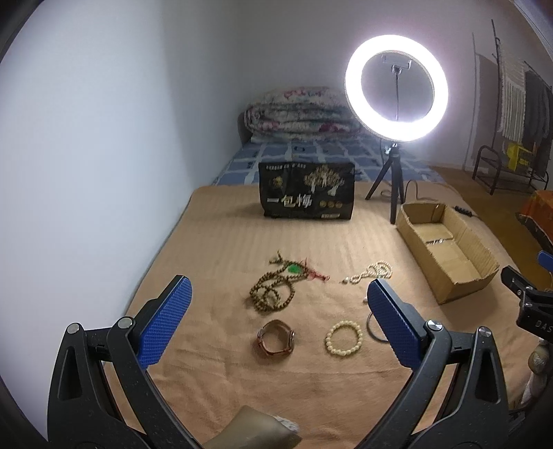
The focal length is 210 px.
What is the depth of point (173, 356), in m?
0.263
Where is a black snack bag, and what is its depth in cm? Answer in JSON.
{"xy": [292, 189], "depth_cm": 52.4}
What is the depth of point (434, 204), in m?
0.451
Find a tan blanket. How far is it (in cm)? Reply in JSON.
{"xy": [212, 370], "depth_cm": 25.0}
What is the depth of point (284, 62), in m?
1.242
